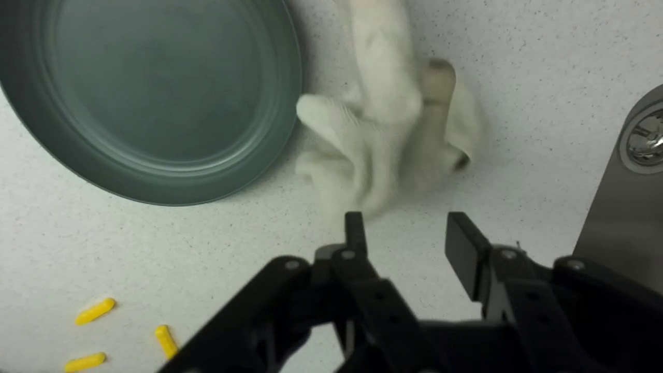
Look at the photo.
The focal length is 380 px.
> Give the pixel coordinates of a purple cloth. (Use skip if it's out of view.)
skip
> Estimate how far from the lens the cloth is. (Unit: cm)
(Use skip if it's out of view.)
30.2
> Does this frame include the plate? Return a boolean.
True
